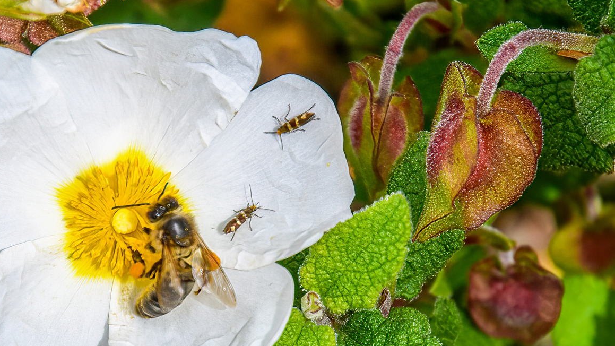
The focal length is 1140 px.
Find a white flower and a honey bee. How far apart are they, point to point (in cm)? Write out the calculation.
White flower: at (67, 238), depth ≈ 12.6 cm
Honey bee: at (181, 264), depth ≈ 12.0 cm
Difference in the image plane ≈ 1.3 cm
Depth difference = 12.6 − 12.0 = 0.6 cm
Total distance = √(difference in the image plane² + depth difference²) = √(1.3² + 0.6²) = 1.4 cm
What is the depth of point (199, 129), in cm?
12.1
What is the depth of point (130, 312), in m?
0.124
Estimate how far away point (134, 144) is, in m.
0.125
